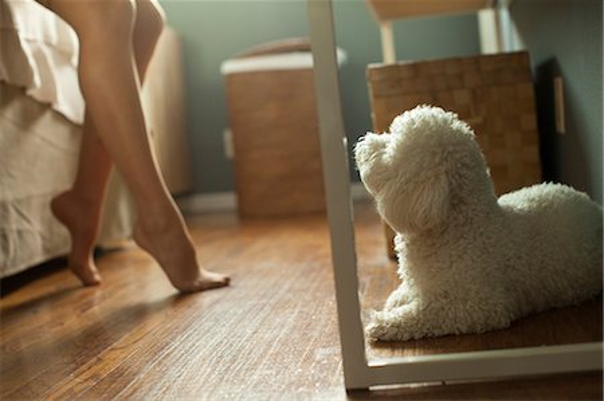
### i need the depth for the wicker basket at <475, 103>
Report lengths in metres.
3.17 m

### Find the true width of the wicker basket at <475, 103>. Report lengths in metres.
0.42 m

